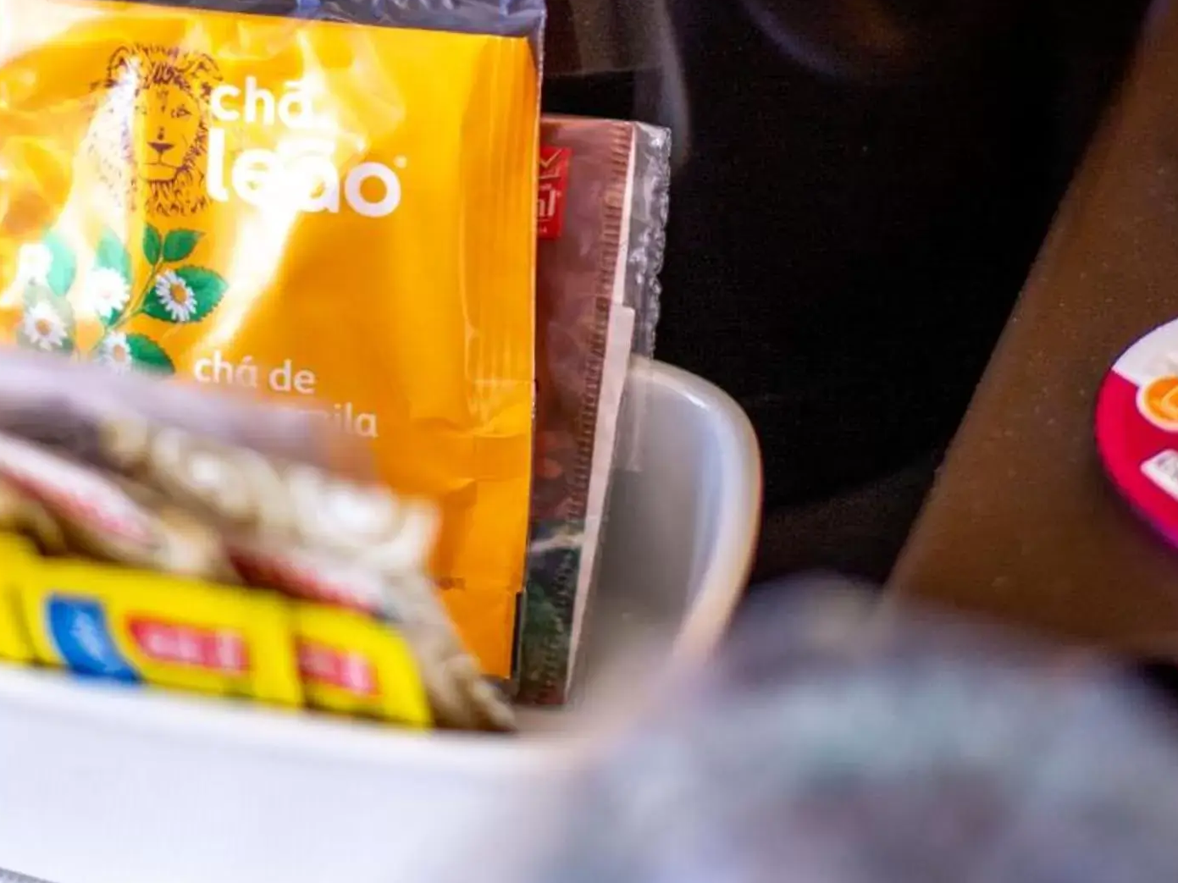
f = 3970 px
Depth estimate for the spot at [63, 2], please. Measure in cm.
50.2 centimeters
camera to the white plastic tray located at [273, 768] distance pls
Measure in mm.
454 millimeters
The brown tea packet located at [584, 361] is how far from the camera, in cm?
50.1 centimeters
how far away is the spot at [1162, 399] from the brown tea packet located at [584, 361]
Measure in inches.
2.9 inches
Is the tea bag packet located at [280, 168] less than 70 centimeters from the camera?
yes
